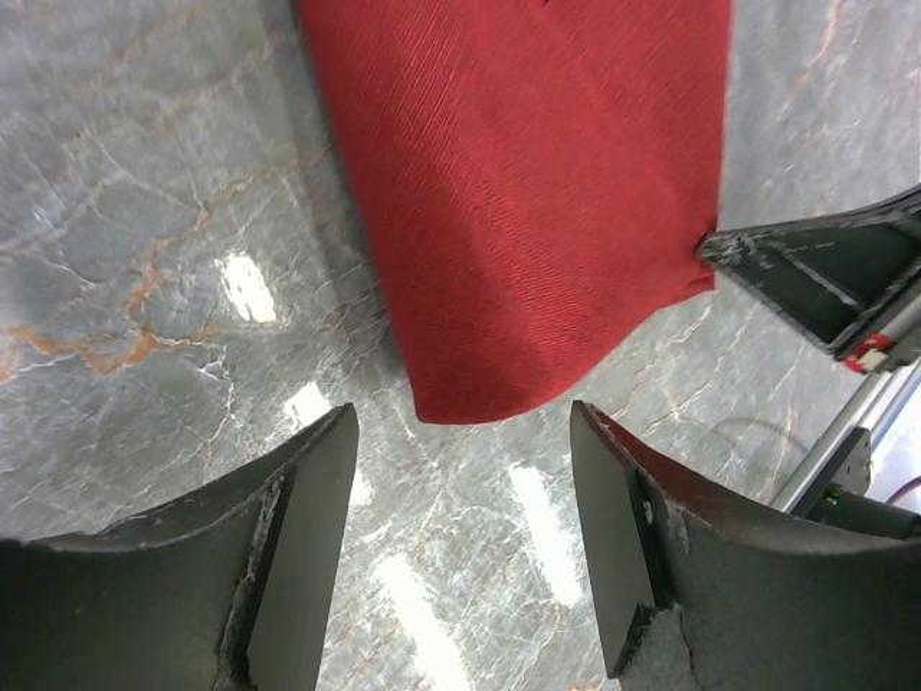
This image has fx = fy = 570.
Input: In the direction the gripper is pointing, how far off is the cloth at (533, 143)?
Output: That'd be 11.1 cm.
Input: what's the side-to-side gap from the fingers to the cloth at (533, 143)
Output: Maybe 2.6 cm to the right.
